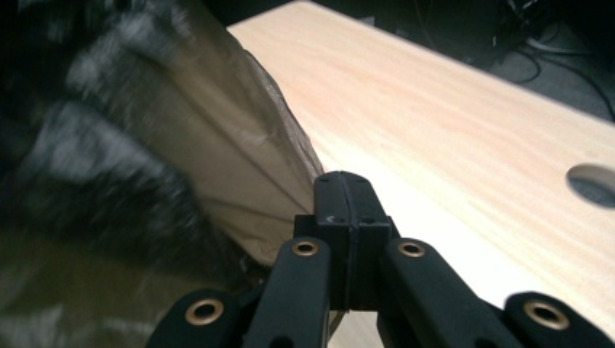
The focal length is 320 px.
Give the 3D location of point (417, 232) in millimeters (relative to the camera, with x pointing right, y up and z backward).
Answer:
(89, -48, -254)

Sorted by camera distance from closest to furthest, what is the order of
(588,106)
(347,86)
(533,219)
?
(533,219)
(347,86)
(588,106)

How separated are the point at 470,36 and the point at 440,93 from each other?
1.319m

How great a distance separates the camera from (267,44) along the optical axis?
0.499 metres

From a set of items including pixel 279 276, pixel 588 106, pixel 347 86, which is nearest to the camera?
pixel 279 276

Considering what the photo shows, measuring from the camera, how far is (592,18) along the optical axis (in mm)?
1467

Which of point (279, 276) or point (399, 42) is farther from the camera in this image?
point (399, 42)

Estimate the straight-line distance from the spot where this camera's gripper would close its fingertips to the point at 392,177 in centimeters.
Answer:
19.6

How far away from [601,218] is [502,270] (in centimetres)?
9.7

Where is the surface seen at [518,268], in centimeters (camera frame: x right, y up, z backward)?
(15.3, -6.9, -22.7)

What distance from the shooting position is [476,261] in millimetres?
233

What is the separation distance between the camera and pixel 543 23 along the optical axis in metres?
1.608

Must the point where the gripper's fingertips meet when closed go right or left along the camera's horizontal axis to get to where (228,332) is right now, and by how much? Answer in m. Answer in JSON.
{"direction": "left", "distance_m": 0.022}

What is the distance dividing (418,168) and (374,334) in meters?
0.156

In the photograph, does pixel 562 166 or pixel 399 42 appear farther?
pixel 399 42

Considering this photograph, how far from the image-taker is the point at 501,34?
1.461 m

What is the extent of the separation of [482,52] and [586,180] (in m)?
1.427

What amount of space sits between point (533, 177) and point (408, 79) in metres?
0.186

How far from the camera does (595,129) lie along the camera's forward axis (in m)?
0.307

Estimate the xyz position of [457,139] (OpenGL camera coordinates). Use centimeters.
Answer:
(15.2, 3.4, -31.8)

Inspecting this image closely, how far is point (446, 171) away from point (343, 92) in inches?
6.51

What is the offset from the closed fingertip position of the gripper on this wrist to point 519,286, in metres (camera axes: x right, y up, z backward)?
(0.140, -0.072, -0.107)

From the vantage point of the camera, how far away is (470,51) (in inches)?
57.95

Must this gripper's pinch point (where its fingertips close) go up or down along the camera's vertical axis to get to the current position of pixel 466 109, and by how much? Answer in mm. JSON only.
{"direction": "up", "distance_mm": 78}

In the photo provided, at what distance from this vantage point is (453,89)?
1.225 ft

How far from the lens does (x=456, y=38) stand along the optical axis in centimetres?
146.8

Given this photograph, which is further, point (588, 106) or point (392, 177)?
point (588, 106)
